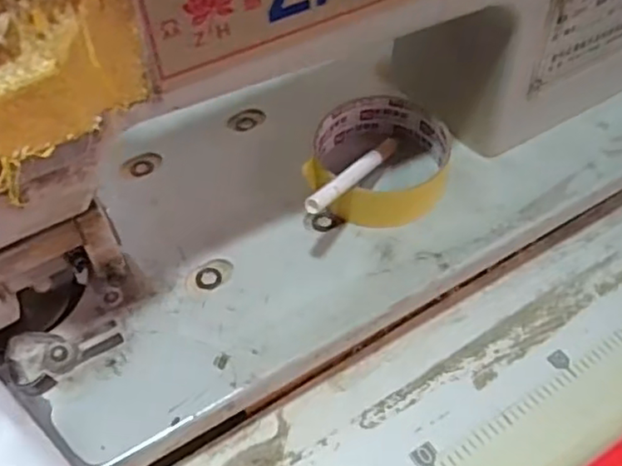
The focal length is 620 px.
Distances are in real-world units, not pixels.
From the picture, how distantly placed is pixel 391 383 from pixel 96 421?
0.16 metres

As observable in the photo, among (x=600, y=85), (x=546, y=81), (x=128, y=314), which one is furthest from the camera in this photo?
(x=600, y=85)

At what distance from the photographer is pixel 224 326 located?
32.2 centimetres

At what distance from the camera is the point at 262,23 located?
237 mm

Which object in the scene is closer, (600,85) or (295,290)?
(295,290)

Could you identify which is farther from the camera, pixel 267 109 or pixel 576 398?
pixel 267 109

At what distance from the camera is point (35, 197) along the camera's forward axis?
237 mm

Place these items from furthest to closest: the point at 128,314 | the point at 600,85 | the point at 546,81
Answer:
the point at 600,85, the point at 546,81, the point at 128,314

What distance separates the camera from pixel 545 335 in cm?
37.7

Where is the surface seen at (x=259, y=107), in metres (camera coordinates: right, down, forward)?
(-0.036, -0.086, 0.426)

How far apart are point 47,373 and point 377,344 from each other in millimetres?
183

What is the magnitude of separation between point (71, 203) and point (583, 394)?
288 mm

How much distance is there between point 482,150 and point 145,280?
21.9 cm

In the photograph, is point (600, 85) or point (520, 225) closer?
point (520, 225)

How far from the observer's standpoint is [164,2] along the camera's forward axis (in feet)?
0.69

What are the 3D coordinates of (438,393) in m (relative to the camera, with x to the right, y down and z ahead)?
(0.073, 0.091, 0.355)

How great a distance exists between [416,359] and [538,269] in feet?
0.35

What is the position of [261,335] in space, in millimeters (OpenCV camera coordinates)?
(-25, 53, 320)

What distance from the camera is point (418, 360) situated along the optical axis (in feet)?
1.21

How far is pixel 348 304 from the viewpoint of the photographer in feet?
1.08

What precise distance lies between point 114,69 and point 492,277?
27.8 centimetres

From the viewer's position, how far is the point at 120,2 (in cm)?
20.1

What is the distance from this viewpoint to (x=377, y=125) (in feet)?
1.32
